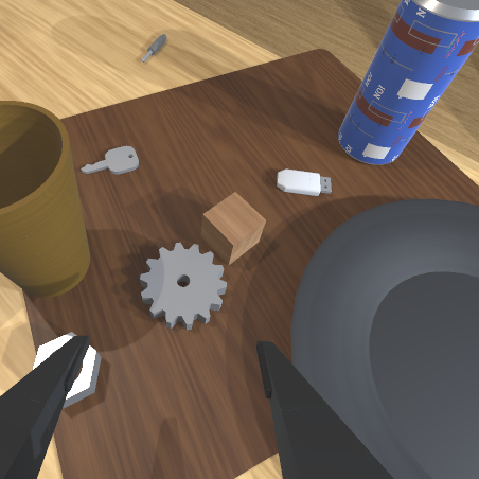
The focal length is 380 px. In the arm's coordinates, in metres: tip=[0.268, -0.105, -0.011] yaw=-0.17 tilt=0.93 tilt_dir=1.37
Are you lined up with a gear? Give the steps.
Gear: at (177, 297)
Spot straight below the gripper: (174, 380)
Gap right in the picture: about -0.001 m
Gap up in the picture: about 0.046 m
Picture right, in the arm's axes = (cos(yaw), sin(yaw)) = (cos(-0.17), sin(-0.17)) = (0.986, -0.169)
Picture up, in the arm's axes = (-sin(yaw), cos(yaw)) = (0.169, 0.986)
Move = gap right * picture right + gap up * picture up = -0.001 * (0.986, -0.169) + 0.046 * (0.169, 0.986) = (0.007, 0.046) m
Target = tip + move = (0.268, -0.105) + (0.007, 0.046) = (0.275, -0.059) m
Length of the move = sqrt(0.007^2 + 0.046^2) = 0.047 m
Lined up (within 0.02 m)? 0.047 >= 0.02, so no
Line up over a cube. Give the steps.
Cube: at (232, 228)
Spot straight below the gripper: (174, 380)
Gap right in the picture: about 0.033 m
Gap up in the picture: about 0.086 m
Picture right, in the arm's axes = (cos(yaw), sin(yaw)) = (cos(-0.17), sin(-0.17)) = (0.986, -0.169)
Picture up, in the arm's axes = (-sin(yaw), cos(yaw)) = (0.169, 0.986)
Move = gap right * picture right + gap up * picture up = 0.033 * (0.986, -0.169) + 0.086 * (0.169, 0.986) = (0.047, 0.079) m
Target = tip + move = (0.268, -0.105) + (0.047, 0.079) = (0.315, -0.026) m
Length of the move = sqrt(0.047^2 + 0.079^2) = 0.092 m
Lined up before moving (within 0.02 m)? 0.092 >= 0.02, so no
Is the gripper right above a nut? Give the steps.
Nut: at (87, 374)
Spot straight below the gripper: (174, 380)
Gap right in the picture: about -0.046 m
Gap up in the picture: about -0.002 m
Picture right, in the arm's axes = (cos(yaw), sin(yaw)) = (cos(-0.17), sin(-0.17)) = (0.986, -0.169)
Picture up, in the arm's axes = (-sin(yaw), cos(yaw)) = (0.169, 0.986)
Move = gap right * picture right + gap up * picture up = -0.046 * (0.986, -0.169) + (-0.002) * (0.169, 0.986) = (-0.046, 0.006) m
Target = tip + move = (0.268, -0.105) + (-0.046, 0.006) = (0.222, -0.099) m
Length of the move = sqrt((-0.046)^2 + 0.006^2) = 0.046 m
Lined up (within 0.02 m)? 0.046 >= 0.02, so no
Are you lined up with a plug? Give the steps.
Plug: at (303, 182)
Spot straight below the gripper: (174, 380)
Gap right in the picture: about 0.093 m
Gap up in the picture: about 0.143 m
Picture right, in the arm's axes = (cos(yaw), sin(yaw)) = (cos(-0.17), sin(-0.17)) = (0.986, -0.169)
Picture up, in the arm's axes = (-sin(yaw), cos(yaw)) = (0.169, 0.986)
Move = gap right * picture right + gap up * picture up = 0.093 * (0.986, -0.169) + 0.143 * (0.169, 0.986) = (0.116, 0.125) m
Target = tip + move = (0.268, -0.105) + (0.116, 0.125) = (0.384, 0.020) m
Length of the move = sqrt(0.116^2 + 0.125^2) = 0.171 m
Lined up (within 0.02 m)? 0.171 >= 0.02, so no
